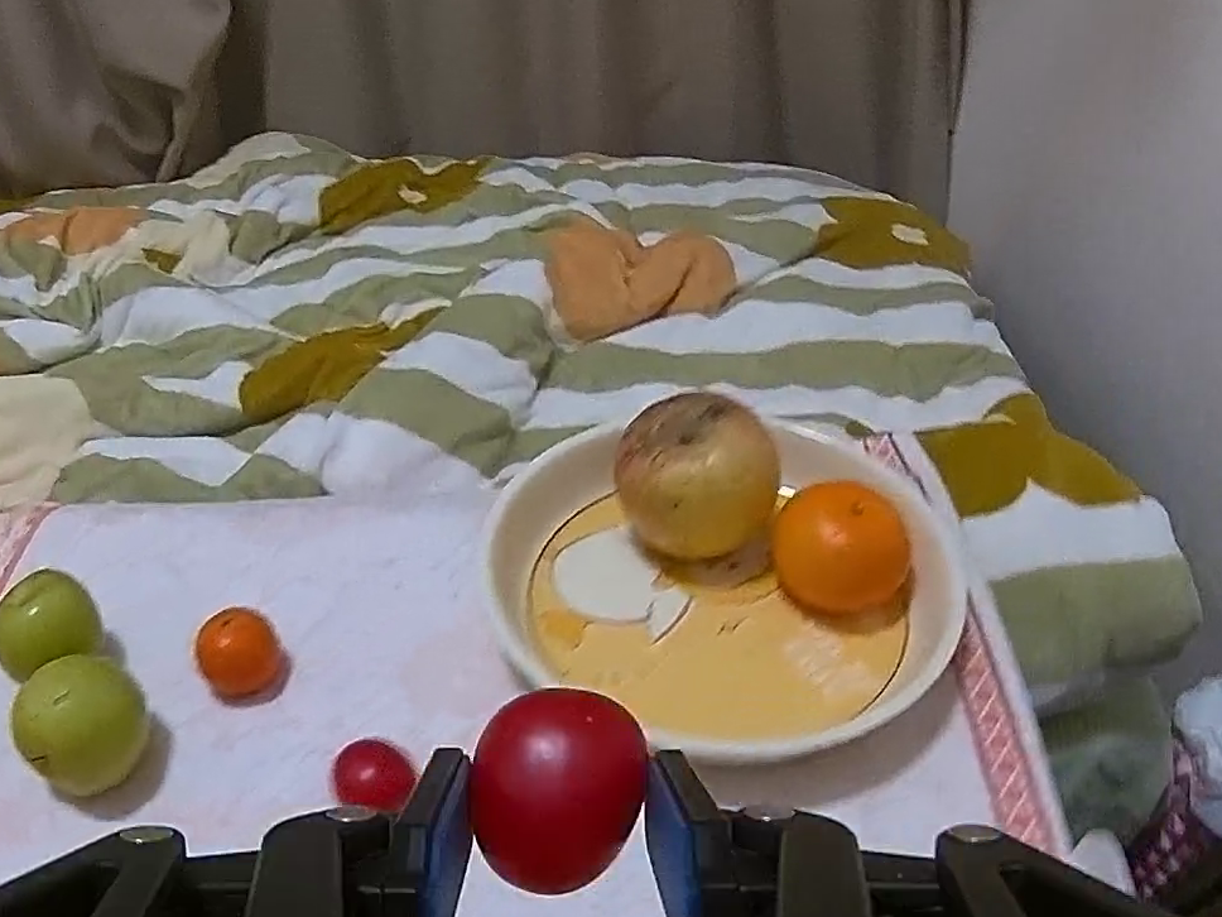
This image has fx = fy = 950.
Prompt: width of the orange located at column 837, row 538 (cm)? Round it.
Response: Approximately 6 centimetres.

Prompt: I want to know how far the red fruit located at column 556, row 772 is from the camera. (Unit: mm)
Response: Approximately 129 millimetres.

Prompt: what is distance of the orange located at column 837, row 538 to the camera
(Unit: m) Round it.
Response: Approximately 0.36 metres.

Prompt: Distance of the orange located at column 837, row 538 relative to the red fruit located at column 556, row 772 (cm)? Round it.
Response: Approximately 26 centimetres.

